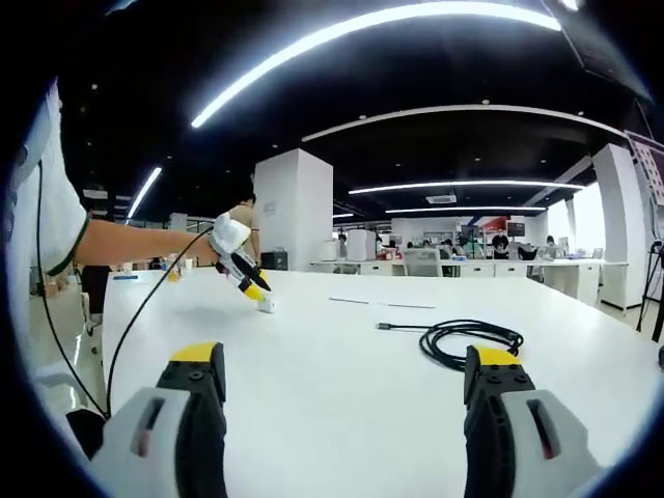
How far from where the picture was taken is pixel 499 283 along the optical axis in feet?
2.545

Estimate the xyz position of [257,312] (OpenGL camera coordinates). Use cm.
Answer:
(-19.6, -13.6, -46.3)

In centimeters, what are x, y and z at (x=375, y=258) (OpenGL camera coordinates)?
(42.1, -7.1, -291.5)

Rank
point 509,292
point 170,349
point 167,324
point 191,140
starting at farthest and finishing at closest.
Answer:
point 191,140
point 509,292
point 167,324
point 170,349

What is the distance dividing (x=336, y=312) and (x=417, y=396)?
32.4 cm

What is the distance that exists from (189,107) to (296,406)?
3.360 metres

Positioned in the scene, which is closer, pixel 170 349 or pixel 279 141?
pixel 170 349

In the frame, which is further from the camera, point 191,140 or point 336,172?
point 336,172

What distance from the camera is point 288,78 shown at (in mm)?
1842

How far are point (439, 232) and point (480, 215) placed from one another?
4.666 ft

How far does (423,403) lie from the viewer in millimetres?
158

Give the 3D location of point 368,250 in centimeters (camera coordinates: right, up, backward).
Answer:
(32.4, 3.8, -279.8)

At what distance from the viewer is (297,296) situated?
2.199ft

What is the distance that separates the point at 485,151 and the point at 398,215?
9.808ft

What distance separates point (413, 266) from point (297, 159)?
2.437m

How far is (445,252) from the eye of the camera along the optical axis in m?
2.848

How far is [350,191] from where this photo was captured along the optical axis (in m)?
5.285

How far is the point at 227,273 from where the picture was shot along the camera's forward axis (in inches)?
16.96

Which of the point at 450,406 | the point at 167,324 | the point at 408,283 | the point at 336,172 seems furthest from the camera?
the point at 336,172

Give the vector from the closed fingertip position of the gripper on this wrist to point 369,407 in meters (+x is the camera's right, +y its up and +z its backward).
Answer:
(0.012, -0.082, -0.033)

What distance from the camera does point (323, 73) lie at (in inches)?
71.29

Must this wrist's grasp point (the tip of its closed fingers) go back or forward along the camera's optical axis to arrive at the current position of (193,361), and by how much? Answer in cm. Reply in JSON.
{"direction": "back", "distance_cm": 5.2}

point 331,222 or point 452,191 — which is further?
point 452,191

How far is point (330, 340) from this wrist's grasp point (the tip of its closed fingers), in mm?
216

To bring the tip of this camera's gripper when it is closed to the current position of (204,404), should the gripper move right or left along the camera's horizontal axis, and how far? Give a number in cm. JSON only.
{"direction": "left", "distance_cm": 6.2}

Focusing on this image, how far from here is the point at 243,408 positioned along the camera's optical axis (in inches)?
5.69

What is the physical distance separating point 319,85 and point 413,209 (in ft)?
13.157
